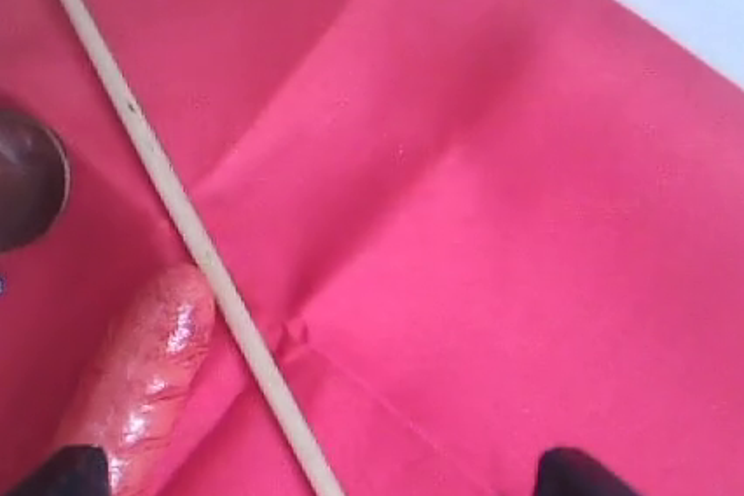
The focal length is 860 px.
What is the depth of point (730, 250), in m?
0.239
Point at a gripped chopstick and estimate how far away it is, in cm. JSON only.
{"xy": [299, 435], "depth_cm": 24.4}
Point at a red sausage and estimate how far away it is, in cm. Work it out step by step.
Location: (133, 390)
Opposite edges: (86, 374), (178, 411)
Size in the image = sqrt((178 - 86)^2 + (411 - 374)^2) = 99 px
True size: about 2.7 cm
Depth = focal length * true size / size in the image = 860 * 2.7 / 99 = 23.5 cm
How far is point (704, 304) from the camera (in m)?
0.240
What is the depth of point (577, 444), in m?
0.242
